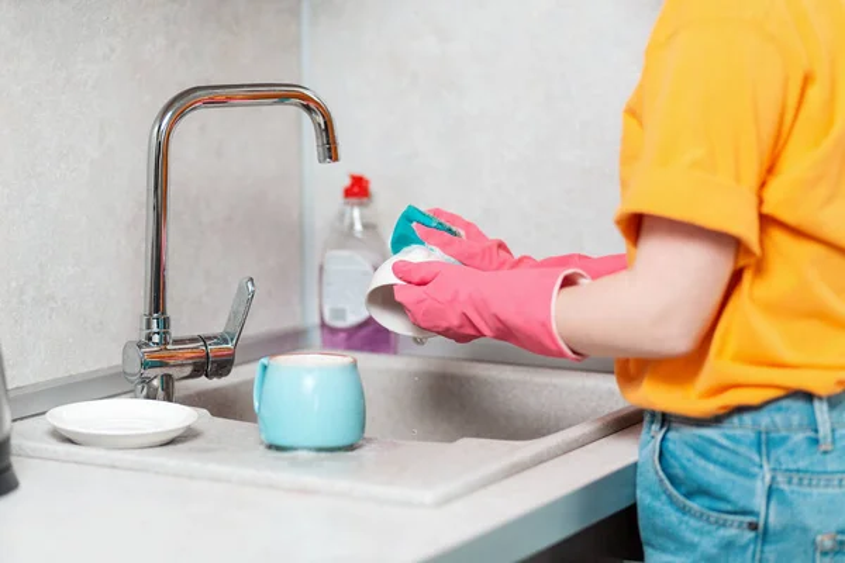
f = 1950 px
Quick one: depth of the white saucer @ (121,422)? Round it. 213 centimeters.
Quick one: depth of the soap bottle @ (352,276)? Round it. 267 centimeters.
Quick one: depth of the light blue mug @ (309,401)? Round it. 202 centimeters.
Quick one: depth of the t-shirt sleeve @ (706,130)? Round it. 181 centimeters.
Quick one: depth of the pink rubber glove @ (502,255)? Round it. 227 centimeters.
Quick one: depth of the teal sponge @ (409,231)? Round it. 222 centimeters.
